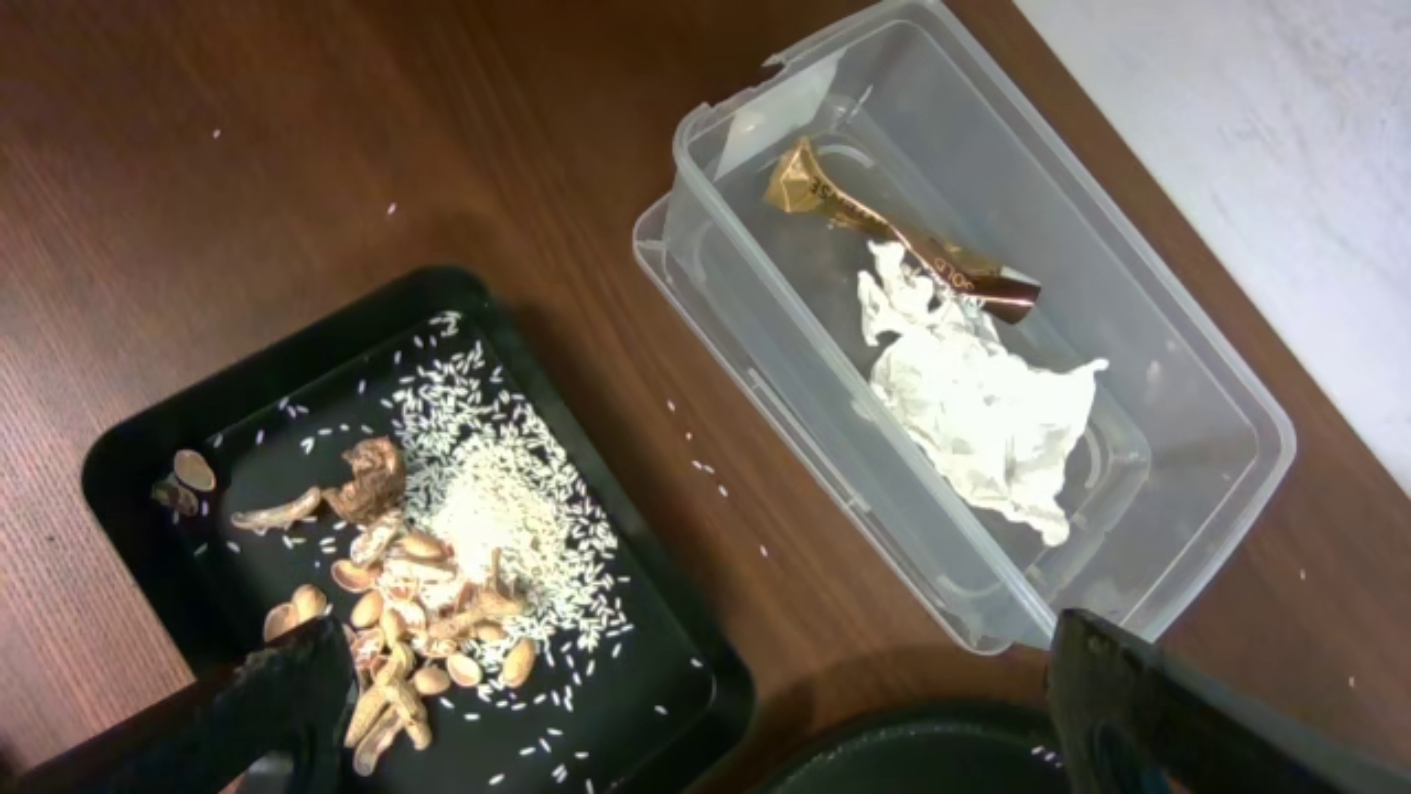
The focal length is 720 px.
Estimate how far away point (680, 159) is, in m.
0.32
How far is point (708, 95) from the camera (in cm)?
45.6
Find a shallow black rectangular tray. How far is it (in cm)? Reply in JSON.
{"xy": [331, 371], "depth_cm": 35.9}
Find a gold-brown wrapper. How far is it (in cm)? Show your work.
Location: (801, 190)
Edges: (779, 165), (1021, 318)
Span in pixels = √((1021 − 779)² + (318 − 165)²) = 286 px
Physical span ≈ 17.0 cm
Depth = focal length × physical span / span in pixels = 720 × 17.0 / 286 = 42.8 cm
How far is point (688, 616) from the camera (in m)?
0.36
